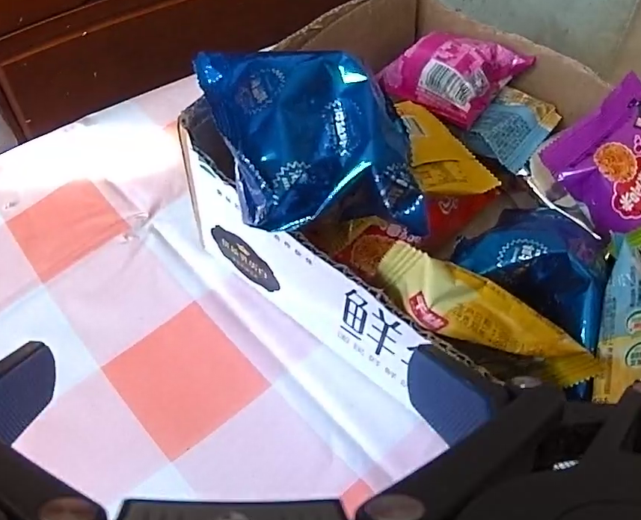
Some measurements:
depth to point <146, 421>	0.229 m
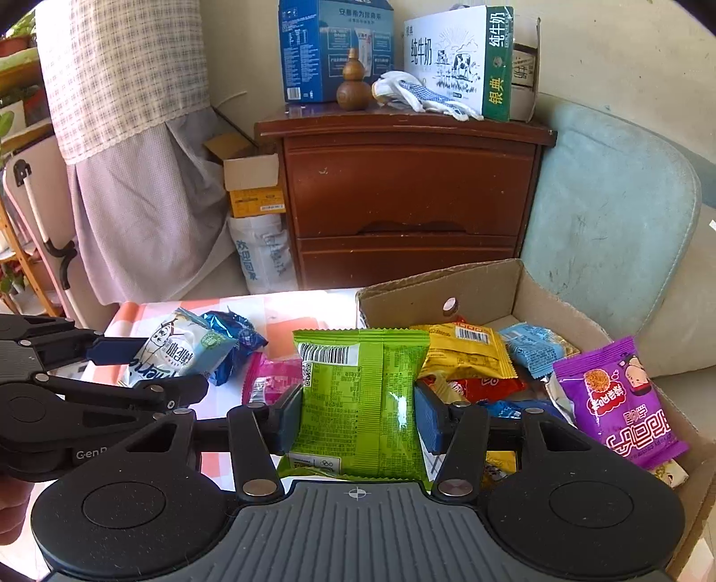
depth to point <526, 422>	0.079 m
